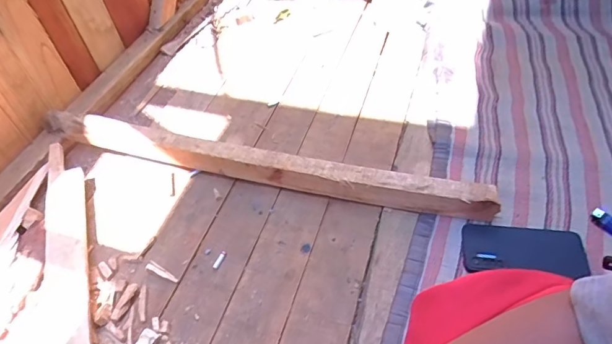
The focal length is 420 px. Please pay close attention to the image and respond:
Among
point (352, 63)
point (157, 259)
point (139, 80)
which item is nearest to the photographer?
point (157, 259)

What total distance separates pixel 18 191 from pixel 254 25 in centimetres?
65.0

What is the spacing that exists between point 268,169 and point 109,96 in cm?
46.0

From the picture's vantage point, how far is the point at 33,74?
2.591 ft

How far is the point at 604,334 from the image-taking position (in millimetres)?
286

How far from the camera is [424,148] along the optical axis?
0.752 meters

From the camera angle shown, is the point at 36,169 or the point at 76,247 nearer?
the point at 76,247

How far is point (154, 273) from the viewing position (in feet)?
2.064

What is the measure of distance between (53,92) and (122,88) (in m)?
0.147

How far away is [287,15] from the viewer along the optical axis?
1105mm

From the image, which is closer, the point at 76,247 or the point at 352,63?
the point at 76,247

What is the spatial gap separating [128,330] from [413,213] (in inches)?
17.63

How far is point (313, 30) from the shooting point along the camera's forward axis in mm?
1028

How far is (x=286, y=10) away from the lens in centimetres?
111.8

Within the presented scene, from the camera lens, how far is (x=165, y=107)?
895 millimetres

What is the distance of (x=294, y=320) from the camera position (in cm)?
58.0

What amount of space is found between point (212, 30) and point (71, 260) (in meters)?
0.684

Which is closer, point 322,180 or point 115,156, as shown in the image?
point 322,180

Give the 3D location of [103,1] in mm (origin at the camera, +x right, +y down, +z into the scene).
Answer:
(-440, -370, 912)

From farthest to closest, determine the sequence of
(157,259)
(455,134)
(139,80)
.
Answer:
1. (139,80)
2. (455,134)
3. (157,259)

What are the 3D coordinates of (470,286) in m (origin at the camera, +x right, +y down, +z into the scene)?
(0.160, 0.111, 0.410)

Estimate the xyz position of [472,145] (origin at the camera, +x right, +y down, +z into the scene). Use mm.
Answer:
(287, -45, 723)

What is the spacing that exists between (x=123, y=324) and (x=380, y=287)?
360mm
